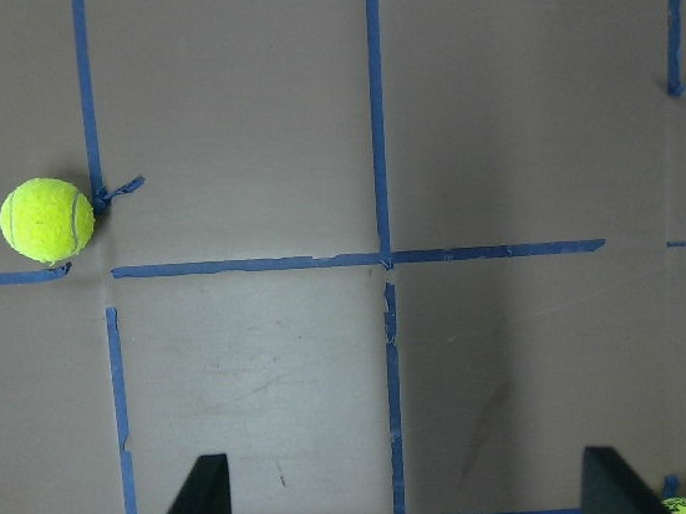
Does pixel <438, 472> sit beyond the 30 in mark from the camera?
No

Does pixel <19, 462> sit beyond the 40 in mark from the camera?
No

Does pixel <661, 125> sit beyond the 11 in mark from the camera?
Yes

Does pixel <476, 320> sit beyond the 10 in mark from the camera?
Yes

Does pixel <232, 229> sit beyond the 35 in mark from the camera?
No

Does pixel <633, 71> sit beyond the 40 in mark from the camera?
No

